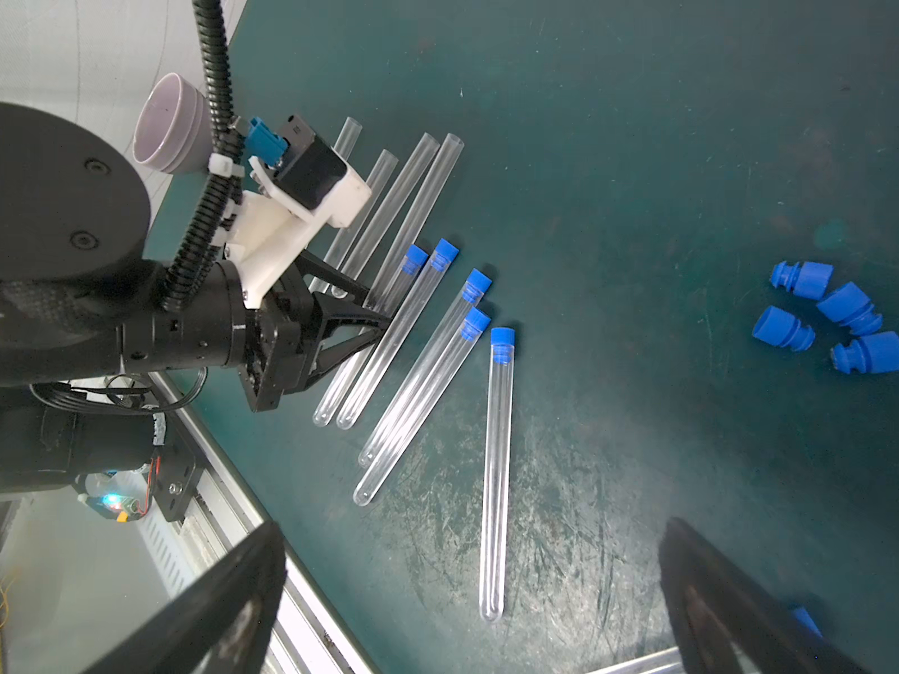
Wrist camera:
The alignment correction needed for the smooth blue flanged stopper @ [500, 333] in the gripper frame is 0.8 inches right and 0.9 inches down.
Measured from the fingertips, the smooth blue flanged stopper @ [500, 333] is 6.2 inches away.
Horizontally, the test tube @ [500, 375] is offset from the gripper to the right.
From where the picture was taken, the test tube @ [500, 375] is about 9.8 inches away.
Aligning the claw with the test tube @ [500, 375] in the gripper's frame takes 0.8 inches right and 1.9 inches down.
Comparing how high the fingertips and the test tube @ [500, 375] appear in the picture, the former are lower.
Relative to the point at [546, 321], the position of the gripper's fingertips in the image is lower.
